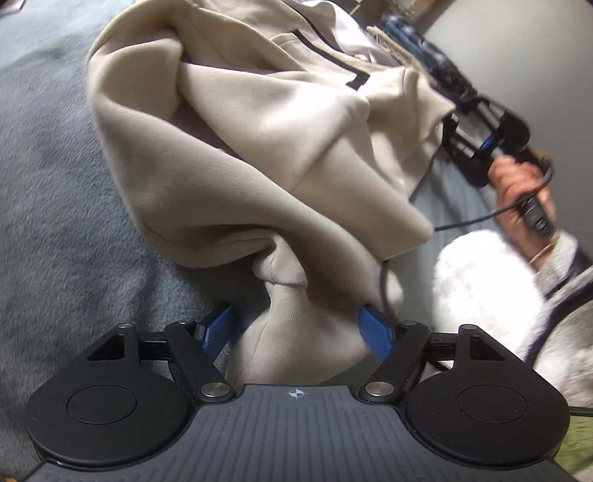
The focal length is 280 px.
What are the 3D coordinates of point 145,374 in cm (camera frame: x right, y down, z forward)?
(-4.2, 3.6, 6.1)

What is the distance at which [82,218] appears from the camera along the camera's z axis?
4.35 inches

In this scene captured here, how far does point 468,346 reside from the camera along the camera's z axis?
2.95 inches

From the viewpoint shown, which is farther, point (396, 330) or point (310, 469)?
point (396, 330)

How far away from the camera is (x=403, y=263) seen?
0.271m

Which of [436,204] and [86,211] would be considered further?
[436,204]

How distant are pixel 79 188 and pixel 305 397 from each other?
0.149 m

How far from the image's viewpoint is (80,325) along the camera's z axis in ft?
0.311

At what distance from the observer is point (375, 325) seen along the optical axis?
11.6cm

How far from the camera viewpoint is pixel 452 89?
20.89 inches

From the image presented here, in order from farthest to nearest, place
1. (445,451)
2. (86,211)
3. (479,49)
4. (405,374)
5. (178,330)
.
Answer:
(479,49) > (86,211) > (178,330) > (405,374) > (445,451)

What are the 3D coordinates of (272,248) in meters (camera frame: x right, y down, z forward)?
(-0.012, 0.002, 0.131)

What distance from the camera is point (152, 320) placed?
119 millimetres

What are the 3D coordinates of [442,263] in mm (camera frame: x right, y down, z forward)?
(179, 24, 313)

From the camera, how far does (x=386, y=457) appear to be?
0.131ft

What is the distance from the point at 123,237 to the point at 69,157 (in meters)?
0.064

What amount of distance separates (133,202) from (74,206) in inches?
1.75

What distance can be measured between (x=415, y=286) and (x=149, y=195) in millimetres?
263

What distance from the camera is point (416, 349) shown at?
8.0cm

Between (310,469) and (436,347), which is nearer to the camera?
(310,469)

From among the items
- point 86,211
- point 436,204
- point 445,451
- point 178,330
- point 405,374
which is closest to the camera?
point 445,451

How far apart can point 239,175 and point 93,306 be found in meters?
0.092

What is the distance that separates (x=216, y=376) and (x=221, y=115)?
0.435 ft
